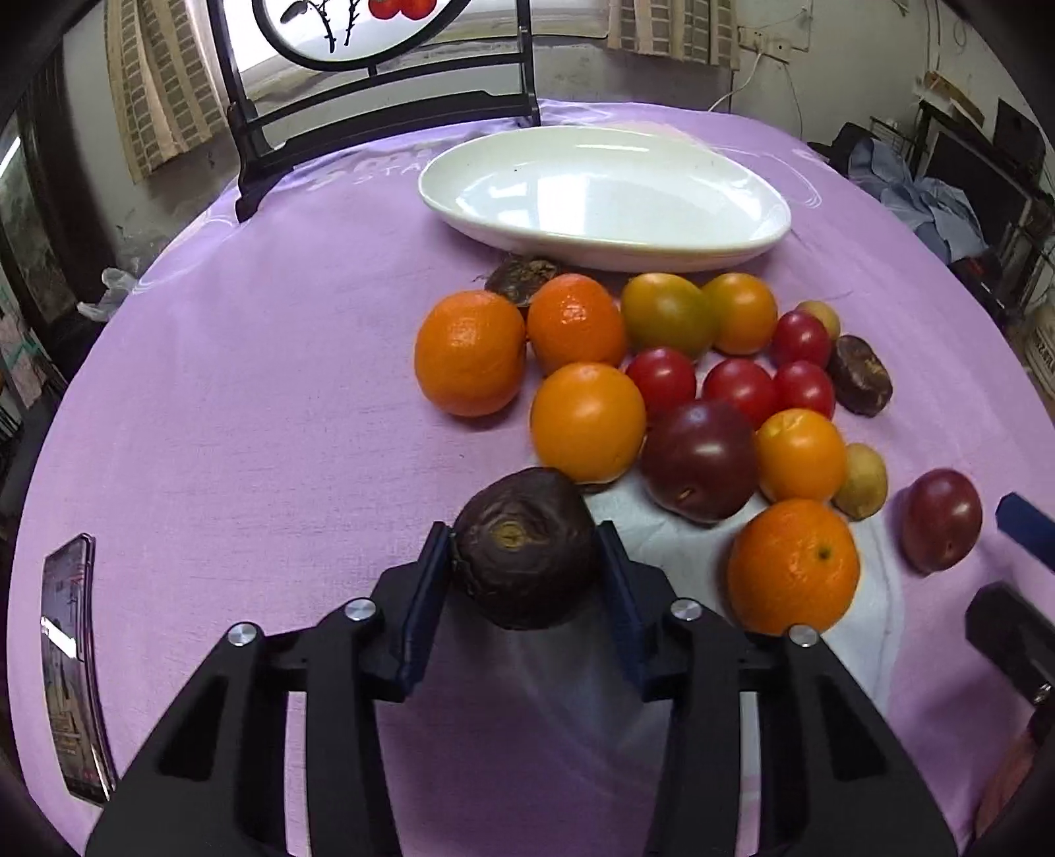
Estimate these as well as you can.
A straight line from the oval white plate at 591,198 to the wrinkled dark fruit at 529,566 would be 257 mm long.
Measured across, the wrinkled dark fruit at 529,566 comes to 38 mm.
